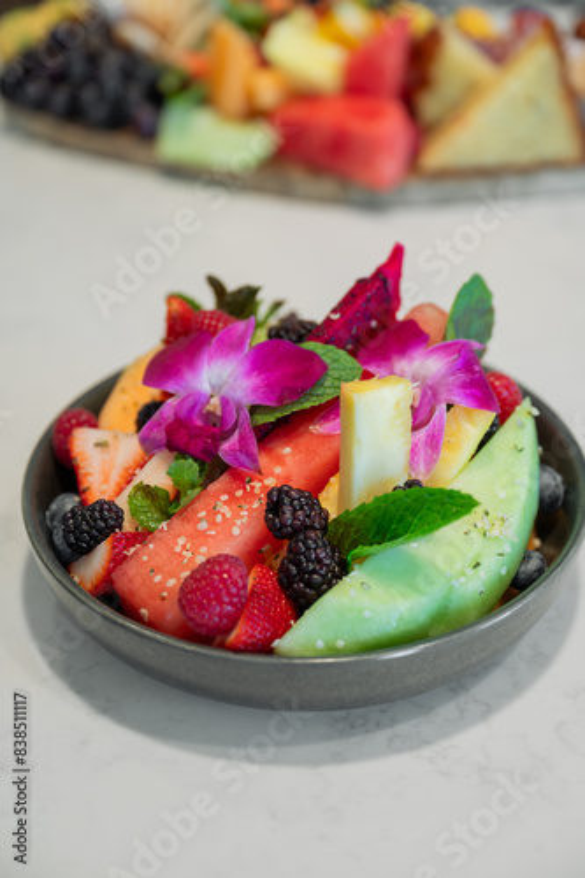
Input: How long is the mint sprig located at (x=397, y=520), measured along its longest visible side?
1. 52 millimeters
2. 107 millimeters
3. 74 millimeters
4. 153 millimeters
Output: 1
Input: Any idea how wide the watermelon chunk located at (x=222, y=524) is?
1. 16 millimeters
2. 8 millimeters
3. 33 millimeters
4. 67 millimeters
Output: 3
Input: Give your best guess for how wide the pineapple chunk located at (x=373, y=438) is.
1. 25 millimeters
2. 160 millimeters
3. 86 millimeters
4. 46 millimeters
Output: 1
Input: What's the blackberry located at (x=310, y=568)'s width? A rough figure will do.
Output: 20 millimeters
